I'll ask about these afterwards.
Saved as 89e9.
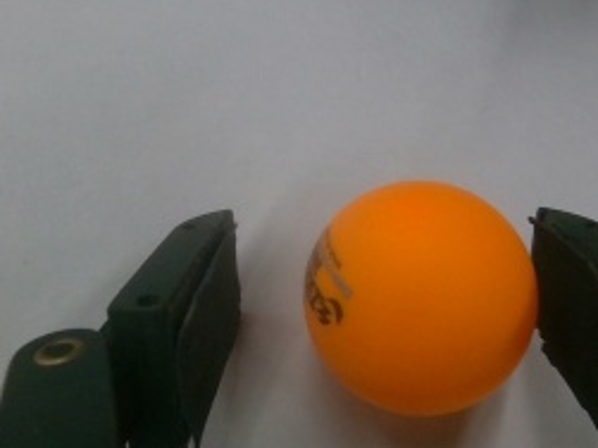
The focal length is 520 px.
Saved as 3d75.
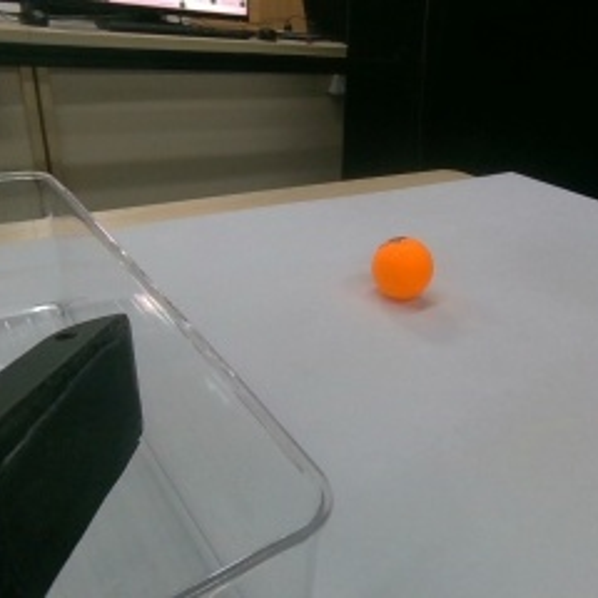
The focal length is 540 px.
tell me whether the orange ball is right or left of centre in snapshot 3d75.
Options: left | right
right

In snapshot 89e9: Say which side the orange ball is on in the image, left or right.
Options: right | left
right

